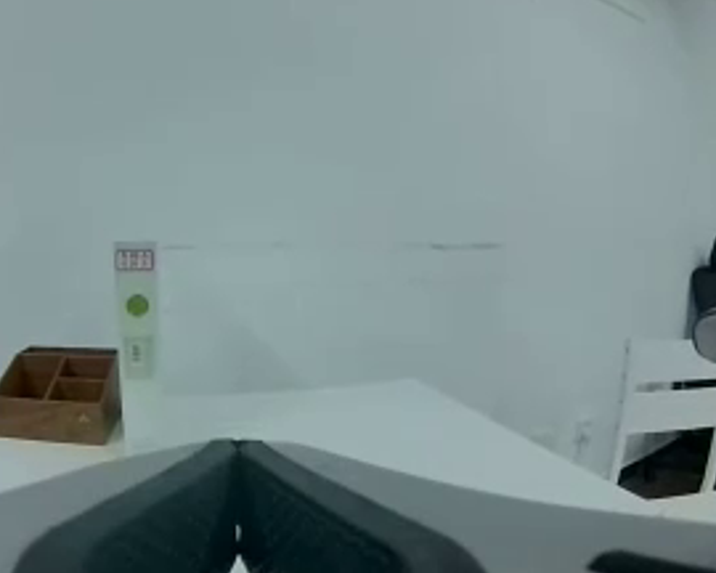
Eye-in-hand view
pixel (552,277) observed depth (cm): 143.6
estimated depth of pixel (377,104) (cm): 109.6
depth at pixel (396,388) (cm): 93.9
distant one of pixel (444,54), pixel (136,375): pixel (444,54)
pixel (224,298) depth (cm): 95.7
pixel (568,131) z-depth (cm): 144.3
